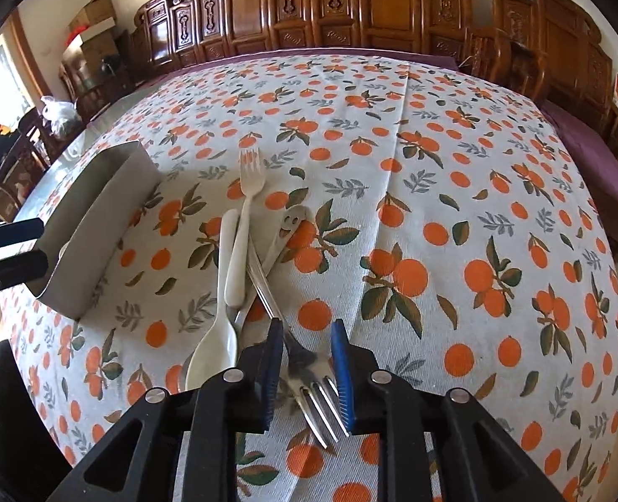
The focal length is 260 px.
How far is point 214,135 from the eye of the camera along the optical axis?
30.5 cm

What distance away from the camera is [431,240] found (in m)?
0.178

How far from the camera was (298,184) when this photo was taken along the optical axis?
0.739ft

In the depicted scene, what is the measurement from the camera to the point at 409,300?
0.512 ft

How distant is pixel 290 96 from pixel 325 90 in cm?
5.4

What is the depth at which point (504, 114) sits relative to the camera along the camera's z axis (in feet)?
0.938

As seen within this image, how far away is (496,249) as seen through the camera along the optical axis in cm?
16.6

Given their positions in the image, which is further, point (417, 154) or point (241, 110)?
point (241, 110)

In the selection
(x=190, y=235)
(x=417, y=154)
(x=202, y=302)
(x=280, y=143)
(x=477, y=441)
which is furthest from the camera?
(x=280, y=143)

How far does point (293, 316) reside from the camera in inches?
6.32

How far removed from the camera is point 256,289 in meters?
0.169

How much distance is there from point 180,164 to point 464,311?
32.9cm

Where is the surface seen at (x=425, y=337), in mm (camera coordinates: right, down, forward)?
(72, 52, 141)

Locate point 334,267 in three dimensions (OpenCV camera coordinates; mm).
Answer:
(17, 12, 176)

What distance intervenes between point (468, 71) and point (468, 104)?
2.088ft

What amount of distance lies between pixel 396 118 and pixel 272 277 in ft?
0.810

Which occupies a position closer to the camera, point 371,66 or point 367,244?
point 367,244

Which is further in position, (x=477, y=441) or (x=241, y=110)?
(x=241, y=110)

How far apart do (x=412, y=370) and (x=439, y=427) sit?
0.075m

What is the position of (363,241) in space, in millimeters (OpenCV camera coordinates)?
(39, -7, 184)

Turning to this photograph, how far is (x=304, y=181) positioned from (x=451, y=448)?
0.218 m

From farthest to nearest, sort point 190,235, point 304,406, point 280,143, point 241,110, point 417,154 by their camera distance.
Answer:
point 241,110 > point 280,143 > point 417,154 > point 190,235 > point 304,406

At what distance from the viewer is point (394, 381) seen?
7.8 cm
